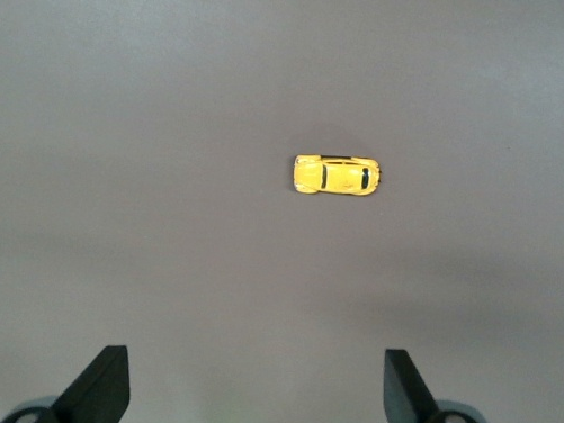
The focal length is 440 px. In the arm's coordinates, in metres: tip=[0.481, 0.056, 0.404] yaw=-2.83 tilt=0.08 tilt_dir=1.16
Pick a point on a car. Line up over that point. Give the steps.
Car: at (337, 173)
Where the gripper would land: (293, 190)
Error right in the image ≈ 0.054 m
Error up in the image ≈ 0.026 m
Image right, in the arm's axes = (cos(yaw), sin(yaw)) = (cos(-2.83), sin(-2.83)) = (-0.952, -0.307)
Image up, in the arm's axes = (-sin(yaw), cos(yaw)) = (0.307, -0.952)
Move = error right × image right + error up × image up = 0.054 × (-0.952, -0.307) + 0.026 × (0.307, -0.952) = (-0.043, -0.041) m
Goal = tip + move = (0.481, 0.056) + (-0.043, -0.041) = (0.438, 0.015) m
Length of the move = √((-0.043)² + (-0.041)²) = 0.059 m
Lined up already (within 0.02 m)? 0.059 ≥ 0.02, so no
